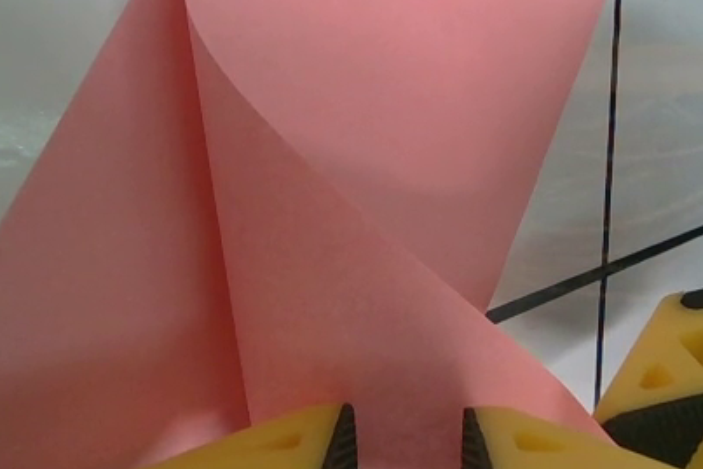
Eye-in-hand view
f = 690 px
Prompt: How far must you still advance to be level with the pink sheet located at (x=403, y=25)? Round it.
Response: about 6 centimetres

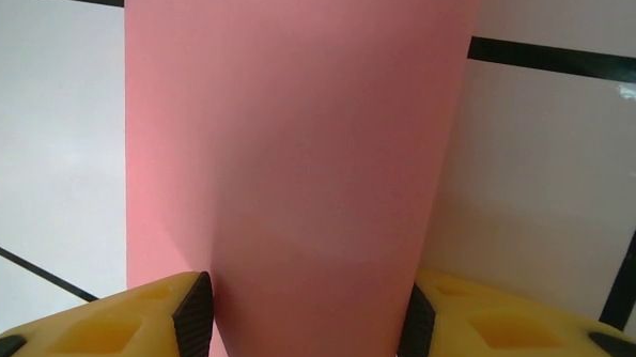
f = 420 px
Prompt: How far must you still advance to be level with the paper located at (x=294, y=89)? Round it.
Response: about 1 centimetre

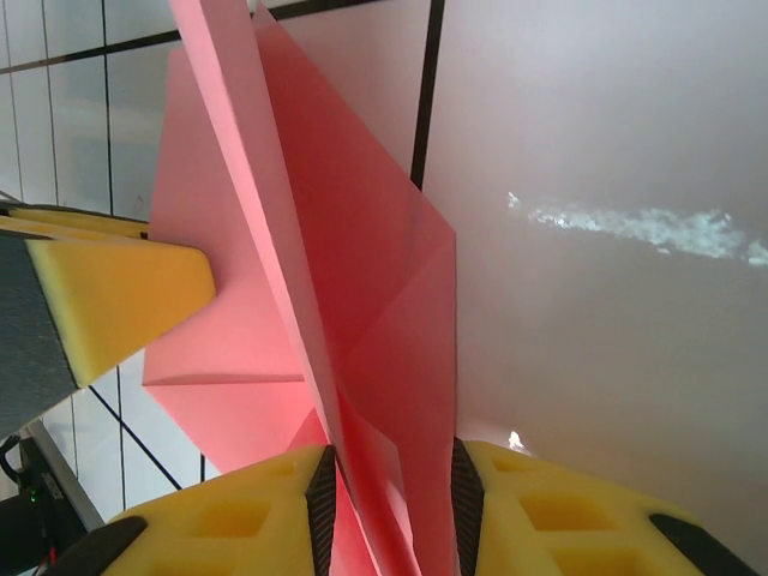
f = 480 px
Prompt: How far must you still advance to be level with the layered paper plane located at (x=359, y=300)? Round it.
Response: about 4 centimetres

